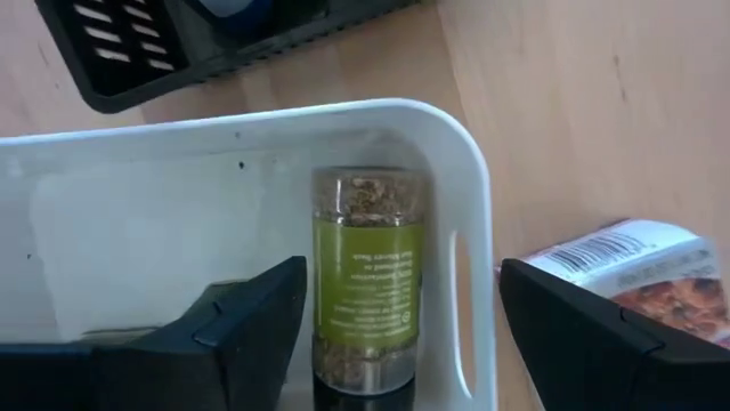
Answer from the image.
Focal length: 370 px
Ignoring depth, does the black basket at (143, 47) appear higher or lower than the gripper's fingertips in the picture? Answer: higher
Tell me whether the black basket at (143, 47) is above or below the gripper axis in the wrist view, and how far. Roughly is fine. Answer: up: 7 centimetres
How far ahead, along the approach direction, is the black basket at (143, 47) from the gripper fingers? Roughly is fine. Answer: approximately 6 centimetres
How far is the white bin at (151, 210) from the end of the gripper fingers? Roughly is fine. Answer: approximately 13 centimetres
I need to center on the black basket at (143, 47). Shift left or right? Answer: left
